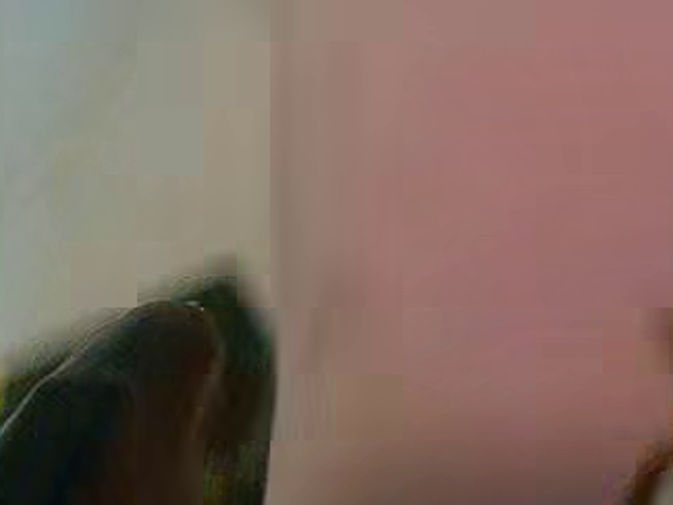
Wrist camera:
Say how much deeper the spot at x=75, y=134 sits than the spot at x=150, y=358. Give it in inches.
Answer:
The spot at x=75, y=134 is farther by 8.1 in.
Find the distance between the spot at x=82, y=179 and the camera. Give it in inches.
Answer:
11.0 in from the camera.
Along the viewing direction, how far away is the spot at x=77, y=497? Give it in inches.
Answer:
About 2.6 in.
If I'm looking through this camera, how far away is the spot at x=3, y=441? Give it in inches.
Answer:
Depth: 2.8 in.
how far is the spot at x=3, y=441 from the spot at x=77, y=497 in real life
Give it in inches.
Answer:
About 0.4 in, straight-line.
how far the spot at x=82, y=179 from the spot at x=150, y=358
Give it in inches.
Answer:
Straight line: 8.2 in.
